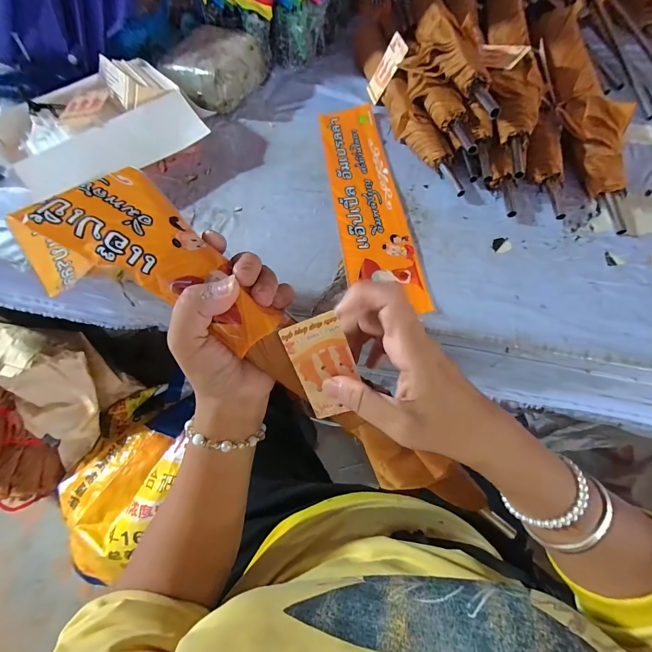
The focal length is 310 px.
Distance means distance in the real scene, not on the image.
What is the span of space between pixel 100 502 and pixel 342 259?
0.862 meters

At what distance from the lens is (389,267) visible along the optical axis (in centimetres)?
32.3

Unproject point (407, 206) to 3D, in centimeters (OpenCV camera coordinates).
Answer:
(9.5, -13.9, 36.5)

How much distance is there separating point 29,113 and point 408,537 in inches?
24.84

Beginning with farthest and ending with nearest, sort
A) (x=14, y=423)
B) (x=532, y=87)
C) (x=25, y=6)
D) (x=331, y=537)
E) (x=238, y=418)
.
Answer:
(x=14, y=423) > (x=25, y=6) > (x=532, y=87) > (x=331, y=537) > (x=238, y=418)

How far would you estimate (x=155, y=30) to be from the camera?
50.9cm

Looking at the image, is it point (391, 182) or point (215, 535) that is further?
point (391, 182)

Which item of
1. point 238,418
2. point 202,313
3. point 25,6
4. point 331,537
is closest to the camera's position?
point 202,313

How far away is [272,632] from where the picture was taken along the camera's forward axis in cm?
17.1

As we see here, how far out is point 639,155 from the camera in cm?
38.9

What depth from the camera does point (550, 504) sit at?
7.61 inches

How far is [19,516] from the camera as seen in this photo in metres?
0.908

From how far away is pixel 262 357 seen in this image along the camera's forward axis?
0.703 ft

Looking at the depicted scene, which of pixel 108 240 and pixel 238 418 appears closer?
pixel 108 240

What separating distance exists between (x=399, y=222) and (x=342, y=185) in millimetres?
88

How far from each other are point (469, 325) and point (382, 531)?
21.2cm

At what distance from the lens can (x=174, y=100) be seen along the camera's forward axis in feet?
1.246

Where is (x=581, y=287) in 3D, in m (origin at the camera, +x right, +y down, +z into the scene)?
(0.251, -0.038, 0.307)

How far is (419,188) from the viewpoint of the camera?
1.247ft

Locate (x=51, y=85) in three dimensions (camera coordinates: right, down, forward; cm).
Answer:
(-34.8, -30.4, 39.7)

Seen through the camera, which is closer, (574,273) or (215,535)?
(215,535)

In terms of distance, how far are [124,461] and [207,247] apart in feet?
2.734

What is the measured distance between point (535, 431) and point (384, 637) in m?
0.685
